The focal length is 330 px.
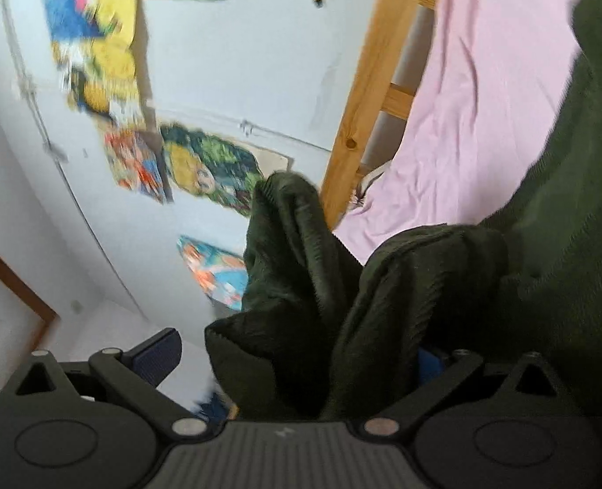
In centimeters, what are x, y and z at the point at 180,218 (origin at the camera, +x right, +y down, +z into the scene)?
(-41.2, -9.2, 107.8)

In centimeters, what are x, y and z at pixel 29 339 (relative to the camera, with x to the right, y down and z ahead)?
(-217.6, 74.5, 188.8)

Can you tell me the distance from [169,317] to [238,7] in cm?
215.2

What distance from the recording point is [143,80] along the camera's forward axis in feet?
2.084

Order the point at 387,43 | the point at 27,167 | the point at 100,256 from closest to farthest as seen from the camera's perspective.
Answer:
1. the point at 387,43
2. the point at 27,167
3. the point at 100,256

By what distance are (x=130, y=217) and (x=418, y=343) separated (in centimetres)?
135.9

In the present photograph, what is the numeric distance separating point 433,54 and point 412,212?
0.183 meters

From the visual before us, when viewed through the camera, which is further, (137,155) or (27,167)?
(27,167)

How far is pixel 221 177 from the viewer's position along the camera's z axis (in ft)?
2.731

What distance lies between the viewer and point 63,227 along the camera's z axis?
1696mm

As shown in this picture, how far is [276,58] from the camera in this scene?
0.514 metres

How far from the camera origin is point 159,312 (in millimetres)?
2187

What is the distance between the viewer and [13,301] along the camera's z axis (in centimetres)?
166.2

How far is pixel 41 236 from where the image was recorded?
1.677 metres

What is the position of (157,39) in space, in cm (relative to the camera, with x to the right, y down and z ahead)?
(-28.9, -42.7, 53.3)

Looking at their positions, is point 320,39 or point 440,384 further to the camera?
point 320,39

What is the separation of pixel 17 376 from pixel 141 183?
1064 millimetres

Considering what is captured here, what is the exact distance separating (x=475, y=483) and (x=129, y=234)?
5.115 feet

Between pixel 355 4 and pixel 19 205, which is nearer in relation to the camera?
pixel 355 4

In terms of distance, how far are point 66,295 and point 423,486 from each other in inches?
111.59

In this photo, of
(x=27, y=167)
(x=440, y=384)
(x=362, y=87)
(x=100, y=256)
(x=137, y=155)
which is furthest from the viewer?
(x=100, y=256)

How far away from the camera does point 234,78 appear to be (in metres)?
0.575

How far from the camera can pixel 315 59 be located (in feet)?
1.613
